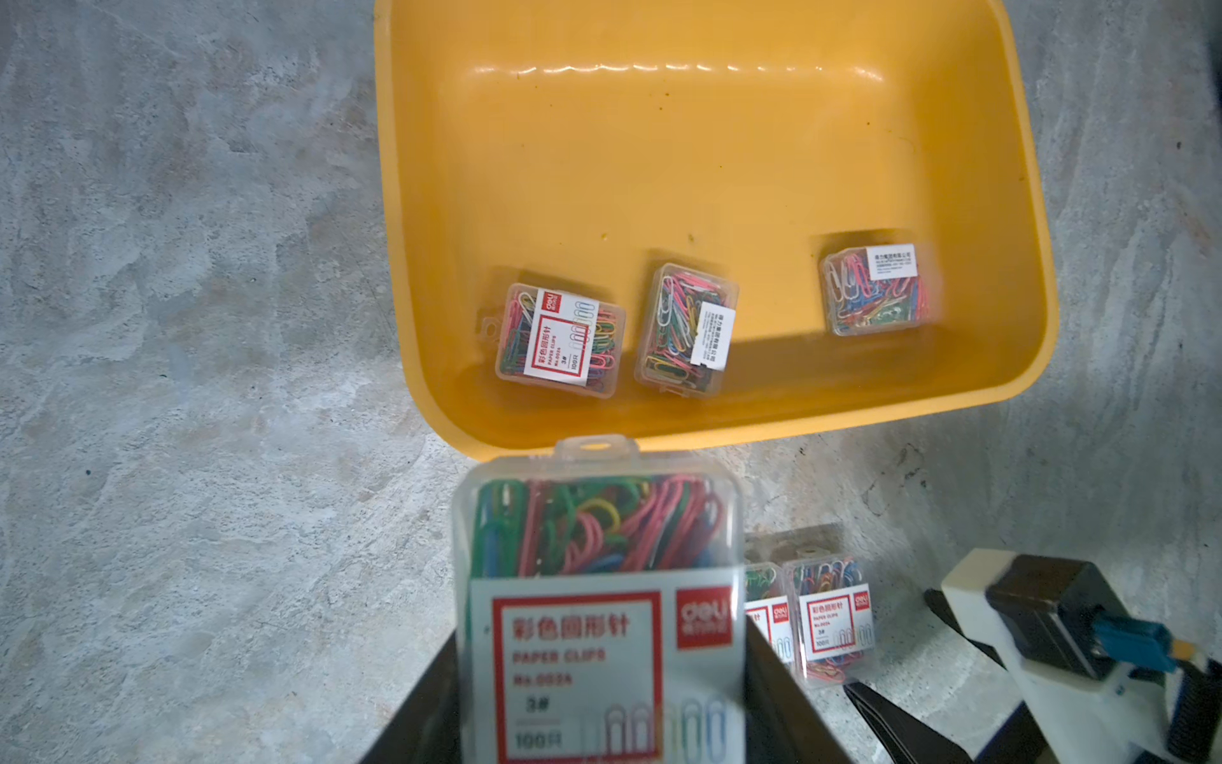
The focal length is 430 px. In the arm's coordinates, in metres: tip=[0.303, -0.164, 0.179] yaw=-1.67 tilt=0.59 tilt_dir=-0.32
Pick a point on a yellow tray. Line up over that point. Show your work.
Yellow tray: at (604, 139)
Spot straight below the gripper: (603, 633)
Offset right in the picture ≈ 0.025 m
Offset up in the picture ≈ 0.224 m
Picture right, in the arm's axes = (cos(yaw), sin(yaw)) = (cos(-1.67), sin(-1.67)) = (-0.099, -0.995)
Picture up, in the arm's axes = (-sin(yaw), cos(yaw)) = (0.995, -0.099)
Move = offset right · picture right + offset up · picture up = 0.025 · (-0.099, -0.995) + 0.224 · (0.995, -0.099) = (0.220, -0.047) m
Target = tip + move = (0.303, -0.164) + (0.220, -0.047) = (0.523, -0.211) m
Length of the move = √(0.220² + (-0.047)²) = 0.225 m
Lined up already (within 0.02 m)? 0.225 ≥ 0.02, so no
